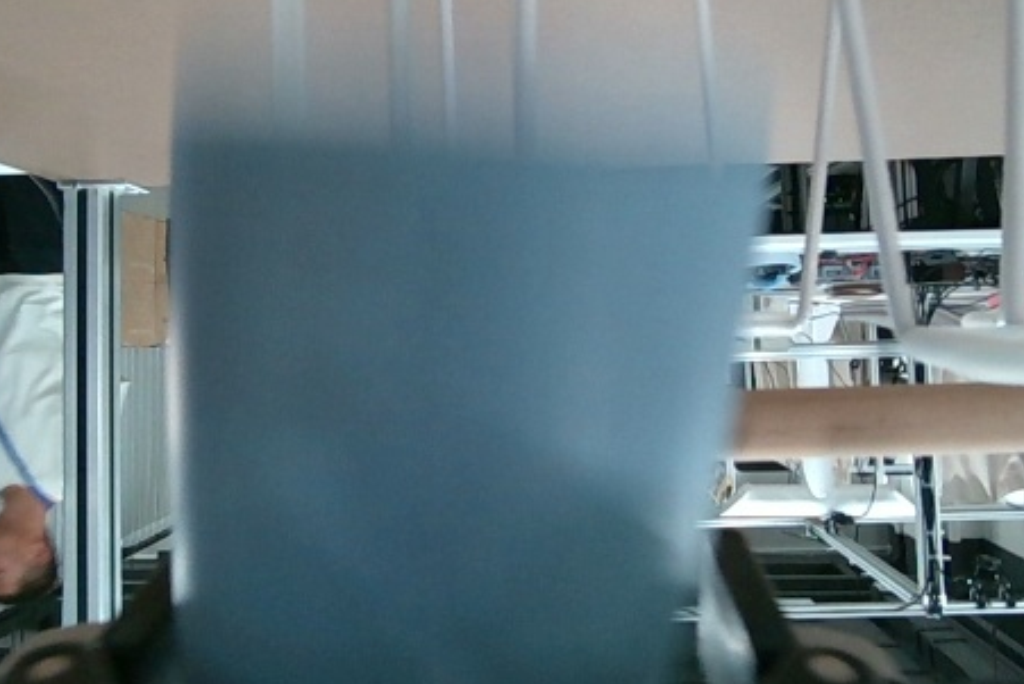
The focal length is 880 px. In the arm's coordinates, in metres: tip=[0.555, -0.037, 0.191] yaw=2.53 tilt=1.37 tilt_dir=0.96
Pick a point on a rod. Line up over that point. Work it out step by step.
Rod: at (993, 414)
Going straight down, the gripper lands: above the image
Offset right in the image ≈ 0.098 m
Offset up in the image ≈ 0.004 m
Image right, in the arm's axes = (cos(yaw), sin(yaw)) = (cos(2.53), sin(2.53)) = (-0.819, 0.574)
Image up, in the arm's axes = (-sin(yaw), cos(yaw)) = (-0.574, -0.819)
Move = offset right × image right + offset up × image up = 0.098 × (-0.819, 0.574) + 0.004 × (-0.574, -0.819) = (-0.083, 0.053) m
Target = tip + move = (0.555, -0.037) + (-0.083, 0.053) = (0.472, 0.016) m
Length of the move = √((-0.083)² + 0.053²) = 0.098 m
Lined up to begin with (within 0.02 m)? 0.098 ≥ 0.02, so no
